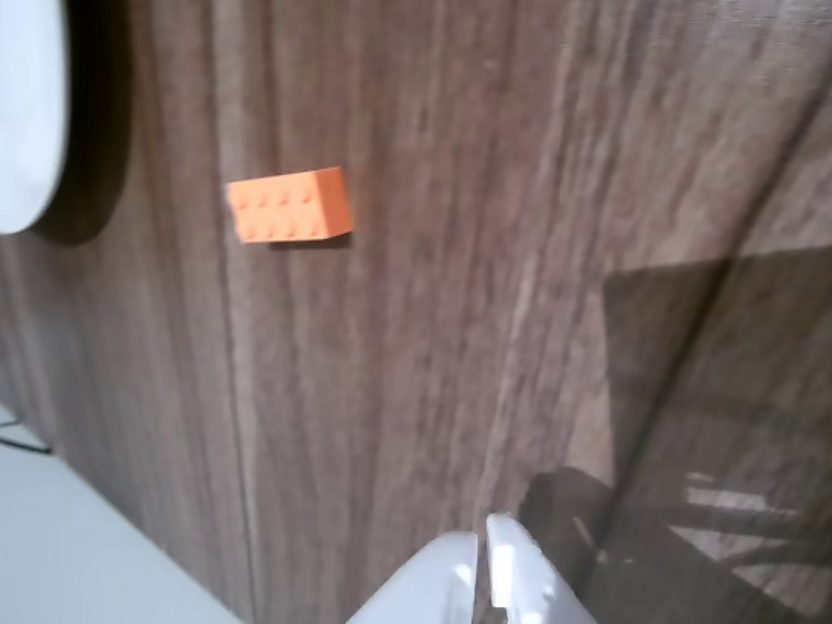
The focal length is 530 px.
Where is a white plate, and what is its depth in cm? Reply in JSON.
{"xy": [22, 31], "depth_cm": 19.5}
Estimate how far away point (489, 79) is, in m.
0.109
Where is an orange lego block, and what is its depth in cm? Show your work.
Position in the image: (301, 206)
Edge pixels: (285, 176), (294, 240)
Span in the image = √((294 − 285)² + (240 − 176)²) = 65 px
Real span ≈ 1.7 cm
Distance from the camera = focal length × real span / span in the image = 530 × 1.7 / 65 = 13.9 cm
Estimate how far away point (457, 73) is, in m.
0.113
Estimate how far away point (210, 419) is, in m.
0.229
